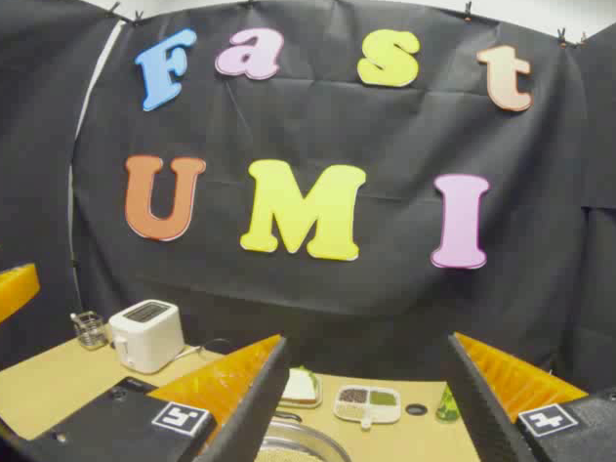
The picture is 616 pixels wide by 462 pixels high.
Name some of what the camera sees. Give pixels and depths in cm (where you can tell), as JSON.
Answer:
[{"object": "divided dish", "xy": [367, 403], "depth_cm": 65.4}, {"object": "green bottle", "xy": [447, 406], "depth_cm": 53.8}, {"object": "glass cup", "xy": [92, 330]}, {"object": "white toaster", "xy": [147, 334], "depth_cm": 69.0}]

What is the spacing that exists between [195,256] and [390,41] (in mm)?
1058

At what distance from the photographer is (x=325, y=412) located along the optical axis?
2.093 feet

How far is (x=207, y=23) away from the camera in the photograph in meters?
1.001

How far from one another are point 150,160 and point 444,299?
1.082m

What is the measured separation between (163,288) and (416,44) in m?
1.287

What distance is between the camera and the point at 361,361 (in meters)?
0.921

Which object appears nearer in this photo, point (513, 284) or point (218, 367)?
point (218, 367)

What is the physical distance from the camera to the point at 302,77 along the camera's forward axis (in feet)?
3.115

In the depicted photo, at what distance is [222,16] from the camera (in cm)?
99.6

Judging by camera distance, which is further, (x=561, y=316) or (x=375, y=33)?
(x=375, y=33)

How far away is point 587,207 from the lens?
71.2 cm

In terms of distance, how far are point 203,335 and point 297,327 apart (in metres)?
0.324

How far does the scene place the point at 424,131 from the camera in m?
0.869

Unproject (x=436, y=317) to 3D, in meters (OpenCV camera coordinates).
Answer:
(0.382, 0.306, 0.866)

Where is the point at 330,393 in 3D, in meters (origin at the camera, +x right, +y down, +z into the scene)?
(0.039, 0.479, 0.720)

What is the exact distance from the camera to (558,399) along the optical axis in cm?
6.2
